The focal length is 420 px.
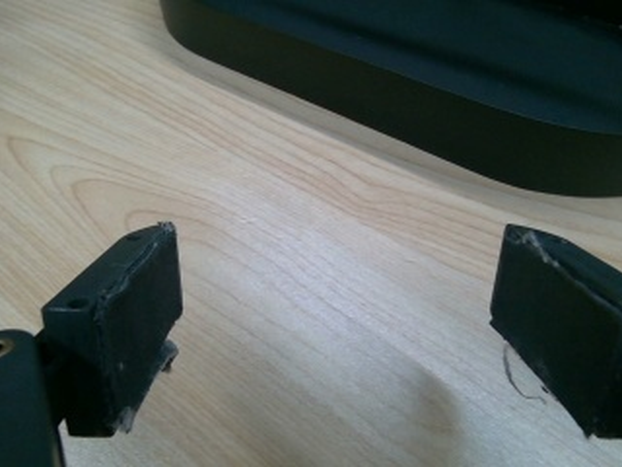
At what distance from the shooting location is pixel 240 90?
0.657 ft

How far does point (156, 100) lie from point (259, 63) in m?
0.051

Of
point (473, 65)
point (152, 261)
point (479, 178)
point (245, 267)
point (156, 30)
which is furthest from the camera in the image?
point (156, 30)

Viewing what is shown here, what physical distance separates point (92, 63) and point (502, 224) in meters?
0.209

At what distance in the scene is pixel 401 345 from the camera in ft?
0.411

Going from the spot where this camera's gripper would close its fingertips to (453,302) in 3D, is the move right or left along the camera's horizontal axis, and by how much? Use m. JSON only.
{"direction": "right", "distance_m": 0.038}

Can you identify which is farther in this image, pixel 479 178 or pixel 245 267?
pixel 479 178

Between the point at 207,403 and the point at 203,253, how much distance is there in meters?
0.050

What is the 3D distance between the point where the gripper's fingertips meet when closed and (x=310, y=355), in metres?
0.032

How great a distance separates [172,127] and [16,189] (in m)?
0.065

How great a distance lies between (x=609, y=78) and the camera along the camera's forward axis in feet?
0.679

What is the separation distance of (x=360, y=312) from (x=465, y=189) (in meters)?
0.068

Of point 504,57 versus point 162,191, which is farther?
point 504,57

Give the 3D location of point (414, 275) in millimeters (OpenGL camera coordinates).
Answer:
(34, -14, -140)

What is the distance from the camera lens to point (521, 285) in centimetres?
8.7

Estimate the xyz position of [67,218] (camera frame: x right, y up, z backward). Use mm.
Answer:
(-89, 5, -152)

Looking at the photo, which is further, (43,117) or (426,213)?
(43,117)

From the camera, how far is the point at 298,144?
0.177m

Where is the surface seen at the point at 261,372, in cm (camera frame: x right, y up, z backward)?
(-1.4, -3.9, -12.0)

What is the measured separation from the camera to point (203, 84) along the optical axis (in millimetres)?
203

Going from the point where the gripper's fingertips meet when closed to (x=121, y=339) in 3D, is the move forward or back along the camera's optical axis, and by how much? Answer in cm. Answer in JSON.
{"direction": "back", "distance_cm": 4.3}

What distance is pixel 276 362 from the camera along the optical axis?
12.2 centimetres

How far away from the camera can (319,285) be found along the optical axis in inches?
5.40

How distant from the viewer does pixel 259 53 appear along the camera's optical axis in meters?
0.192

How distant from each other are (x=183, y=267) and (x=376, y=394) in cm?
7.3

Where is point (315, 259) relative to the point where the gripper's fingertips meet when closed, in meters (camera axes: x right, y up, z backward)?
(-0.005, -0.002, -0.031)

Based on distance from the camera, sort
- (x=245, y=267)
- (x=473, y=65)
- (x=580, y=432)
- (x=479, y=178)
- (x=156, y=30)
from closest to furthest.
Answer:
(x=580, y=432)
(x=245, y=267)
(x=479, y=178)
(x=473, y=65)
(x=156, y=30)
